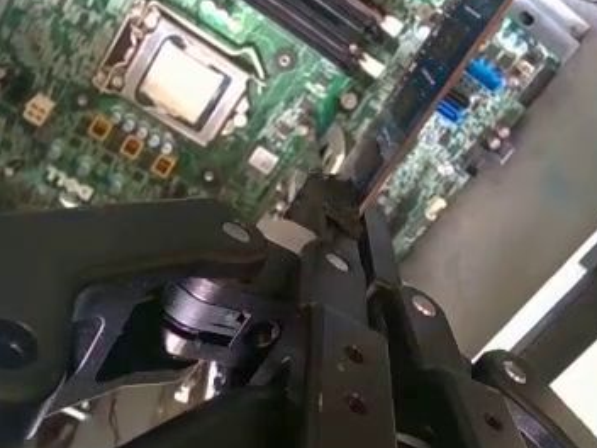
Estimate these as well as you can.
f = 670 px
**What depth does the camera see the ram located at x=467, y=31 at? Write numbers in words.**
one hundred forty-seven millimetres

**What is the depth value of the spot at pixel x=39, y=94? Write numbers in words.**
three hundred forty-nine millimetres

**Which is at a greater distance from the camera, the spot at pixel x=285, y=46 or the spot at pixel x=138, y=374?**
the spot at pixel x=285, y=46

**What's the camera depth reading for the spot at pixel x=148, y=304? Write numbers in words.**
one hundred four millimetres

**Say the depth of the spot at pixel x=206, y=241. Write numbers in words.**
one hundred five millimetres

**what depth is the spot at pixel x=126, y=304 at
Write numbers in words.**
ninety-four millimetres

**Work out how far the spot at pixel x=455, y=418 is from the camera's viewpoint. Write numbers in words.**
eighty-seven millimetres

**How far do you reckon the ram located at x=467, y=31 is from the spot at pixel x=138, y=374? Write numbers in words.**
one hundred millimetres

